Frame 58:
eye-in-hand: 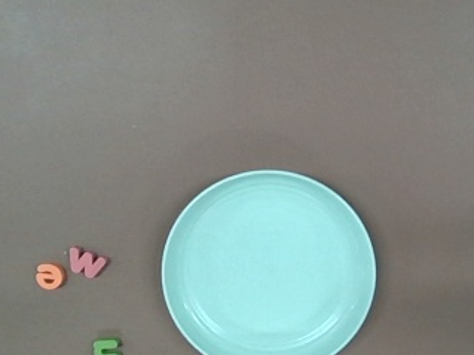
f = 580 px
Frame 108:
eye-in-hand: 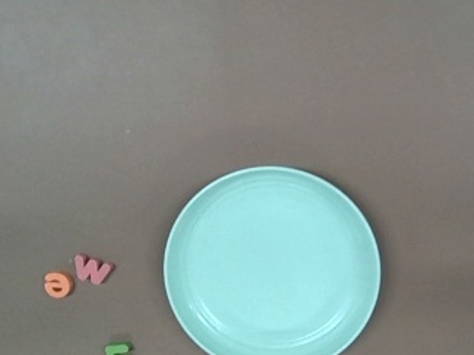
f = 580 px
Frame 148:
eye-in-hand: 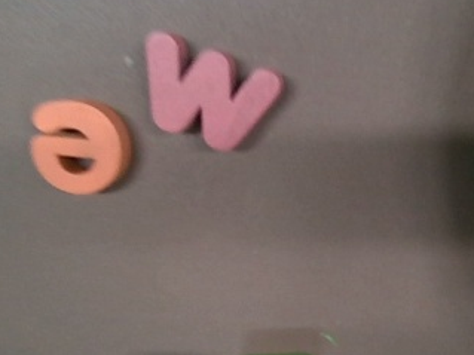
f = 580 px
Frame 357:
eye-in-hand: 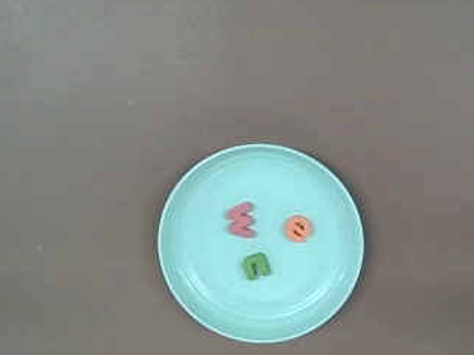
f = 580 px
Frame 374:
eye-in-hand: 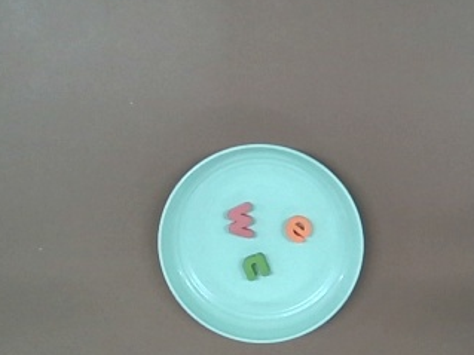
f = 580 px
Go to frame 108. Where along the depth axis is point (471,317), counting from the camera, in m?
approximately 0.53 m
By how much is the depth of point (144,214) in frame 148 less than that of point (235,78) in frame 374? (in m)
0.39 m
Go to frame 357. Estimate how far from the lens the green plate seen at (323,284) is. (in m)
approximately 0.57 m
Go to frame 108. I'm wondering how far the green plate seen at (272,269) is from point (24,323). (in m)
approximately 0.26 m
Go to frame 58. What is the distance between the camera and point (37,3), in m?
approximately 0.55 m
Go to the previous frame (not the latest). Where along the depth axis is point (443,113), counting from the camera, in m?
approximately 0.54 m
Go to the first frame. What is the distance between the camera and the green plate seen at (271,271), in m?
approximately 0.55 m
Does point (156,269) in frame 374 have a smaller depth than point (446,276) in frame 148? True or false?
false
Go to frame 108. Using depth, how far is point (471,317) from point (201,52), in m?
approximately 0.36 m
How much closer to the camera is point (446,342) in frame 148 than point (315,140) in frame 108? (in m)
0.37 m
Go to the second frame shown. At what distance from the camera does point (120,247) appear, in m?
approximately 0.57 m
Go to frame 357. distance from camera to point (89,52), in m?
approximately 0.58 m
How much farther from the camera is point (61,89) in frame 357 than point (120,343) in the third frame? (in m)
0.41 m
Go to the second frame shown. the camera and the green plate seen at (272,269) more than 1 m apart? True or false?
false
